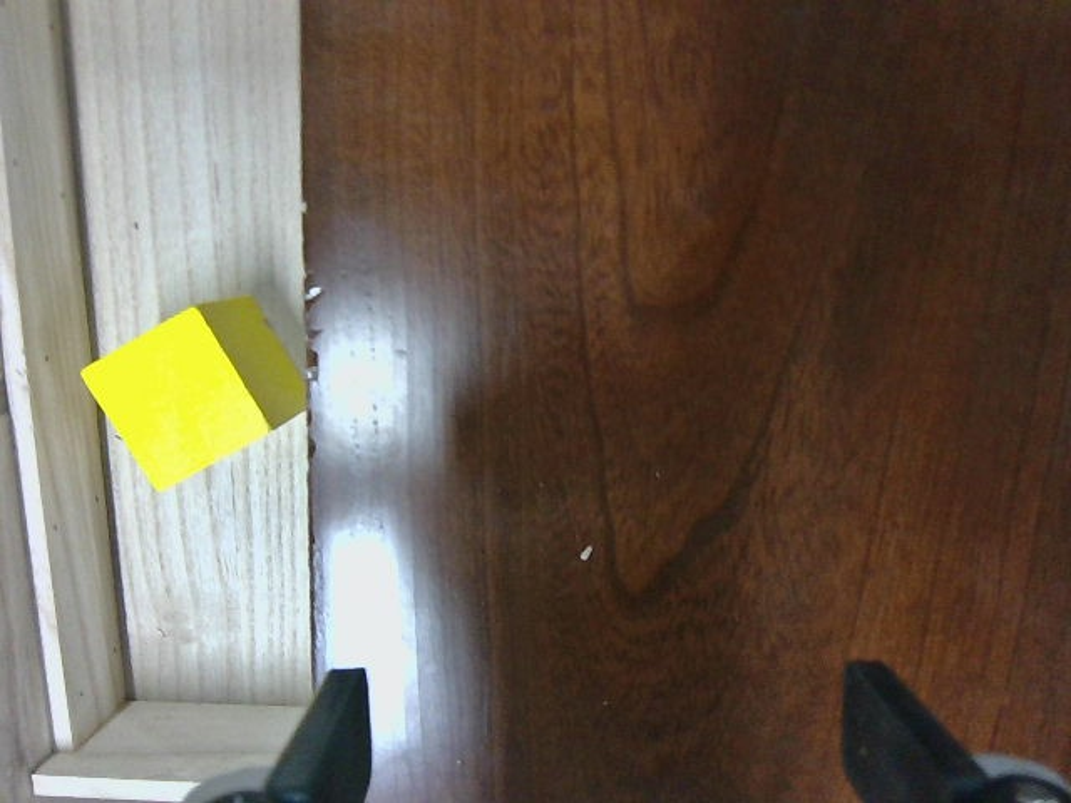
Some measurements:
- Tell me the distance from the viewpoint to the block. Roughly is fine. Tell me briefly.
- Roughly 10 inches.
